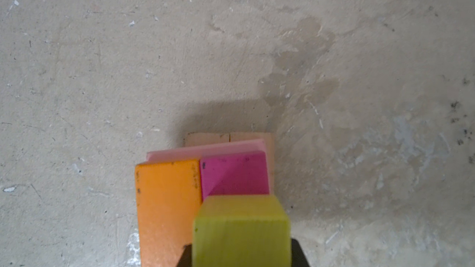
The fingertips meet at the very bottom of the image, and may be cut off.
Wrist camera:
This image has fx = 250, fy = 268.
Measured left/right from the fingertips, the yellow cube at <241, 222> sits 0.3 centimetres right.
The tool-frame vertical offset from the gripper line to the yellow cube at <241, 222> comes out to 2.7 centimetres up.
